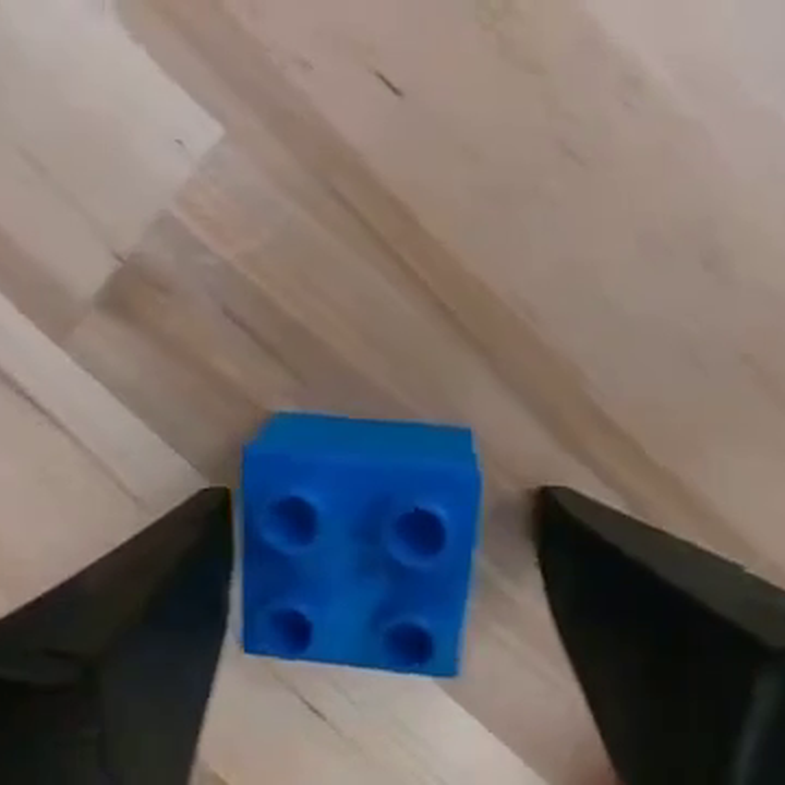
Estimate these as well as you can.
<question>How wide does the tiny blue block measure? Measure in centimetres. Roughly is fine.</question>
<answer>3 centimetres</answer>
